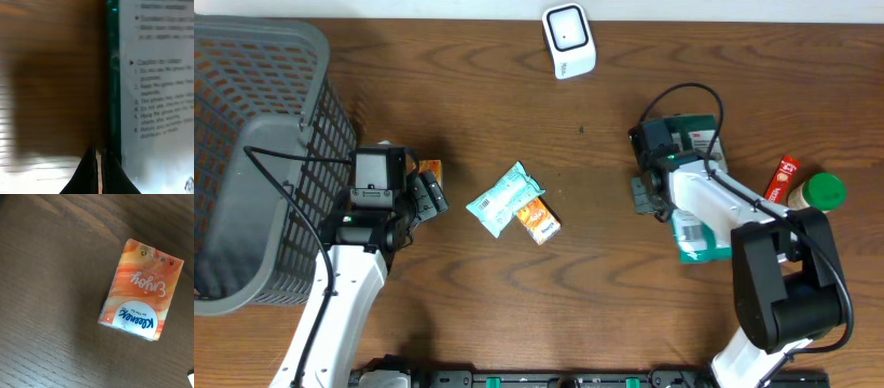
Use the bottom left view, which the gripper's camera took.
length of the small orange tissue pack at (x=141, y=290)	7.5cm
distance from camera to the small orange tissue pack at (x=141, y=290)	19.2cm
the small orange tissue pack at (x=141, y=290)_width	5.1cm
